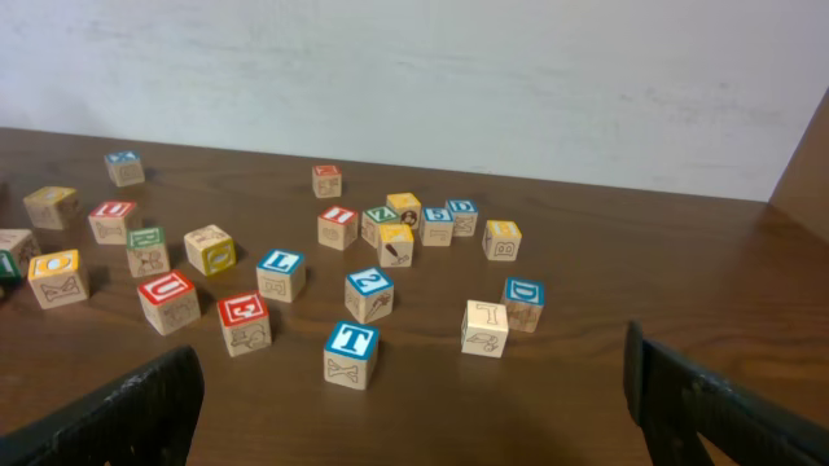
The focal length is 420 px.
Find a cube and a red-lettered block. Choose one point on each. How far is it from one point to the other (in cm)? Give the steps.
Cube: at (350, 355), depth ≈ 27.2 cm
Red-lettered block: at (242, 310), depth ≈ 29.8 cm
Gap across the image ≈ 8.4 cm
Depth gap = 29.8 - 27.2 = 2.6 cm
Total distance = sqrt(gap across the image^2 + depth gap^2) = sqrt(8.4^2 + 2.6^2) = 8.8 cm
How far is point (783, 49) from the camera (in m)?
0.54
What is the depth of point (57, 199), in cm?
39.4
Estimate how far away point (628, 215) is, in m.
0.56
